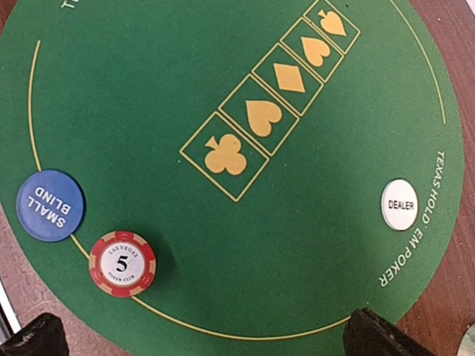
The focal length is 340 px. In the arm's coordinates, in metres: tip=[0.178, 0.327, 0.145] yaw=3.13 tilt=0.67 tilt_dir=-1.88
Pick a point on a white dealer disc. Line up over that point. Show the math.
White dealer disc: at (400, 205)
Where the gripper would land: (162, 281)
Offset right in the image ≈ 0.214 m
Offset up in the image ≈ 0.047 m
Image right, in the arm's axes = (cos(yaw), sin(yaw)) = (cos(3.13), sin(3.13)) = (-1.000, 0.012)
Image up, in the arm's axes = (-sin(yaw), cos(yaw)) = (-0.012, -1.000)
Move = offset right · image right + offset up · image up = 0.214 · (-1.000, 0.012) + 0.047 · (-0.012, -1.000) = (-0.215, -0.044) m
Target = tip + move = (0.178, 0.327) + (-0.215, -0.044) = (-0.037, 0.283) m
Distance to move = √((-0.215)² + (-0.044)²) = 0.219 m
Lined up before moving (within 0.02 m)? 0.219 ≥ 0.02, so no
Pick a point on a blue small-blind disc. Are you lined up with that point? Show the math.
Blue small-blind disc: at (50, 205)
Where the gripper would land: (162, 281)
Offset right in the image ≈ -0.077 m
Offset up in the image ≈ 0.051 m
Image right, in the arm's axes = (cos(yaw), sin(yaw)) = (cos(3.13), sin(3.13)) = (-1.000, 0.012)
Image up, in the arm's axes = (-sin(yaw), cos(yaw)) = (-0.012, -1.000)
Move = offset right · image right + offset up · image up = -0.077 · (-1.000, 0.012) + 0.051 · (-0.012, -1.000) = (0.076, -0.052) m
Target = tip + move = (0.178, 0.327) + (0.076, -0.052) = (0.254, 0.275) m
Distance to move = √(0.076² + (-0.052)²) = 0.092 m
Lined up (within 0.02 m)? 0.092 ≥ 0.02, so no
